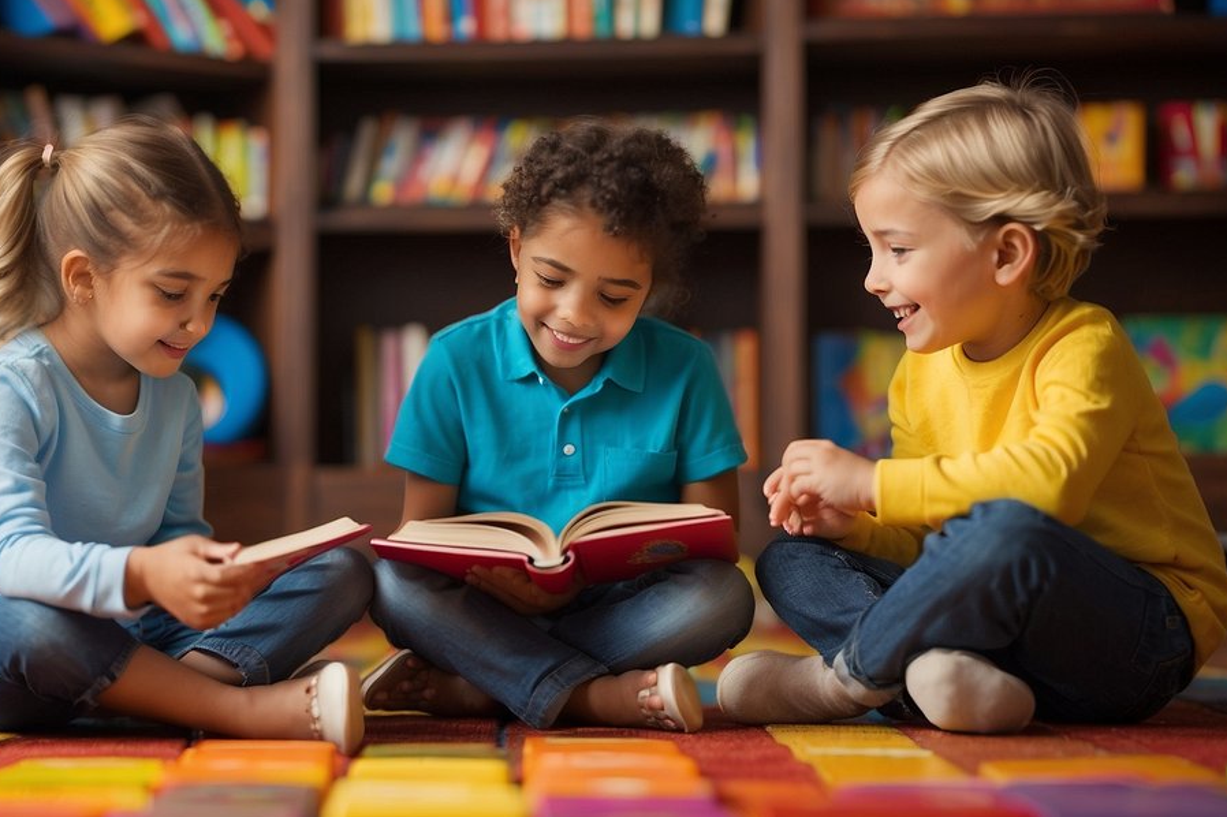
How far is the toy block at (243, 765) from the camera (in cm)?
100.2
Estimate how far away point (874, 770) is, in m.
1.070
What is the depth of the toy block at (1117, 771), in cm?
101.7
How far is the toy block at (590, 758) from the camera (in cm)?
109.6
